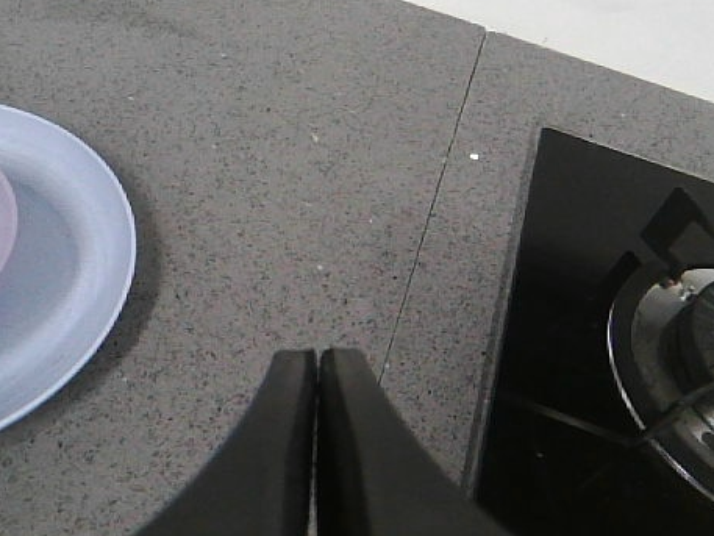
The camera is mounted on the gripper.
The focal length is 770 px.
Judging by depth only, is the point at [361, 28] nearer to the viewer than the point at [541, 507]? Return JSON. Answer: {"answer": false}
How much distance separates the camera from the point at [172, 419], in cm? Round it. Return JSON. Answer: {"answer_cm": 38}
Checking: how far is the point at [49, 303] from my camera right now, in cm? Round it. Return JSON. Answer: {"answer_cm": 40}
How far away from the viewer does the point at [497, 366] sit, in cm? Round it. Return JSON. Answer: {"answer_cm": 43}
What's the range from the camera to the point at [274, 336], in cm? Round it. Return JSON. Answer: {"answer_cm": 42}
Roughly how far is the point at [49, 303] from the point at [257, 200] in the actual scene, in cm? Round it. Return JSON. Answer: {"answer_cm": 14}
